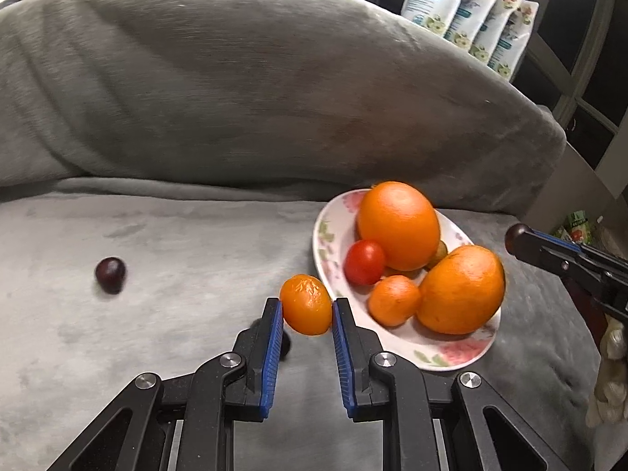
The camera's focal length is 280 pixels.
> Poking the flowered plate at (428,350) so it moves toward the image's vertical centre line: right or left side?
Right
> Moving the flowered plate at (428,350) which way, left or right, would make it less off-centre in the picture?
Left
